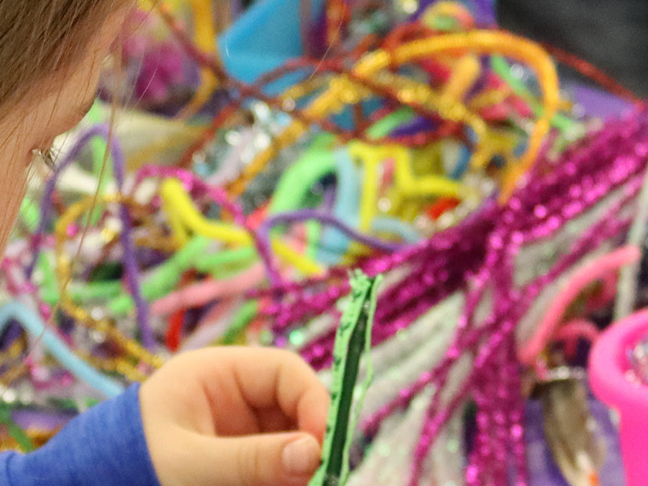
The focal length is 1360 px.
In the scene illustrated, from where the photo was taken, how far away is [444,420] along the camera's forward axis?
606mm

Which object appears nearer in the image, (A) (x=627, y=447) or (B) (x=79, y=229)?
(A) (x=627, y=447)

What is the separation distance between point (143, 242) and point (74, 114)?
14.8 inches

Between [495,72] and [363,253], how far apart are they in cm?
18

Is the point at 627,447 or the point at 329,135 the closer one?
the point at 627,447

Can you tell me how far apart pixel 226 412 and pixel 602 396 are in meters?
0.14

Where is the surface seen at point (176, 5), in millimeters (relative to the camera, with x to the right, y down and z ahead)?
(-102, -164, 938)

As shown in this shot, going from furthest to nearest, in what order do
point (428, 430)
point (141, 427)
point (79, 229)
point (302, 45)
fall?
point (302, 45) → point (79, 229) → point (428, 430) → point (141, 427)

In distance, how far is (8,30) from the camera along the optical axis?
303mm

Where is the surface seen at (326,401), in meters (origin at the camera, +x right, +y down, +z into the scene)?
(0.00, 0.06, 0.49)

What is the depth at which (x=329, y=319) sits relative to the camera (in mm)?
652

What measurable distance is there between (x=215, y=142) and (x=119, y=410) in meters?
0.35

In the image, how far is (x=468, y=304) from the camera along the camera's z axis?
25.5 inches

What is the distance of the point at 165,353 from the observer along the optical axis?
2.22ft

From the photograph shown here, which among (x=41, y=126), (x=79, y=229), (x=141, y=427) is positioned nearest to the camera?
(x=41, y=126)

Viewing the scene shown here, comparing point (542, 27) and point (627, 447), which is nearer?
point (627, 447)

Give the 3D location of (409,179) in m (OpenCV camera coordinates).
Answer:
(0.05, -0.04, 0.75)

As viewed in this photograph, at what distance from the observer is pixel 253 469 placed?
0.46m

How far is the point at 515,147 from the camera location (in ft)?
2.52

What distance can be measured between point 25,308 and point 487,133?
0.27 m

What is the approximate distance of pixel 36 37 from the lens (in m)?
0.31

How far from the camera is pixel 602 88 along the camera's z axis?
910 mm

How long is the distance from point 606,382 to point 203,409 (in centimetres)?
15
